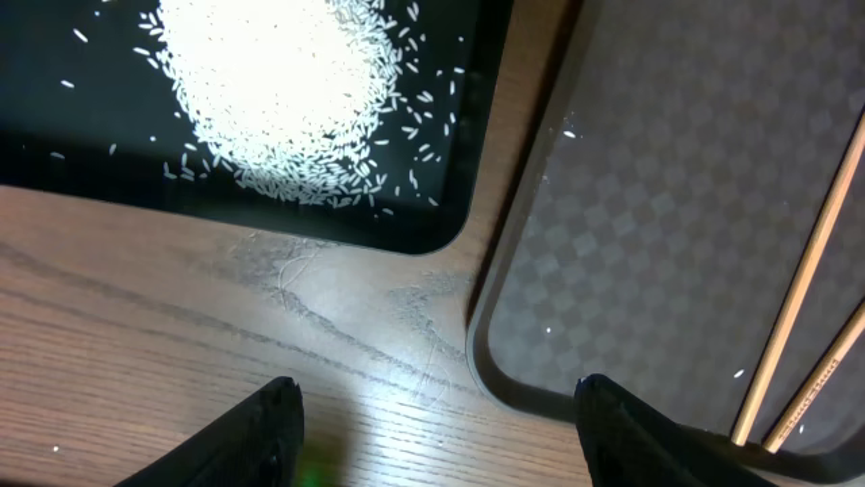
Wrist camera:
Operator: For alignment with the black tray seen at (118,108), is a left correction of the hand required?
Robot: Yep
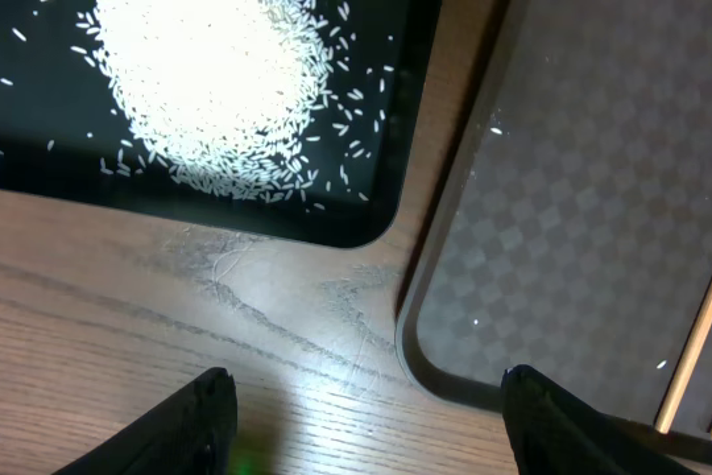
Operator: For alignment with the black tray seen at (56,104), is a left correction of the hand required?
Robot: Yep
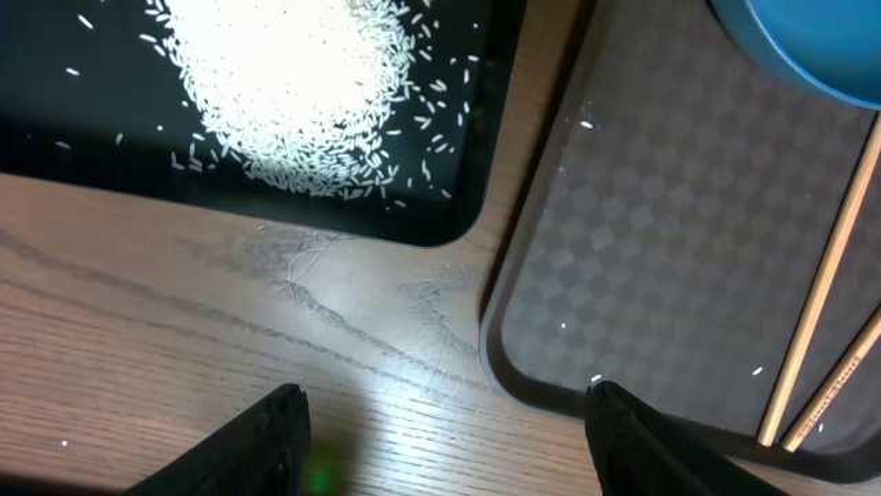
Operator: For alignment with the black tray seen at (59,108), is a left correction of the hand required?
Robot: Yep
